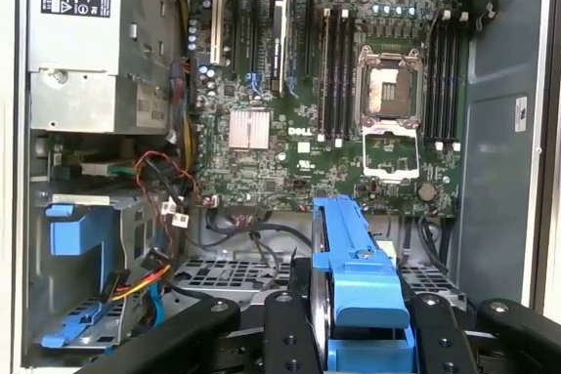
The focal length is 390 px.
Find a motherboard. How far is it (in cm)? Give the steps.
Location: (320, 98)
Opposite edges: (193, 78), (464, 87)
Span in the image = √((464 - 193)² + (87 - 78)²) = 271 px
Actual span ≈ 31.4 cm
Distance from the camera = focal length × actual span / span in the image = 390 × 31.4 / 271 = 45.2 cm
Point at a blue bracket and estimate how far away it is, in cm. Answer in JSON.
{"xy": [79, 228], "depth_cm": 30.9}
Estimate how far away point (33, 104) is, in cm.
29.2
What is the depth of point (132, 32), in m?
0.313
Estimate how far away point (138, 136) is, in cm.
41.4
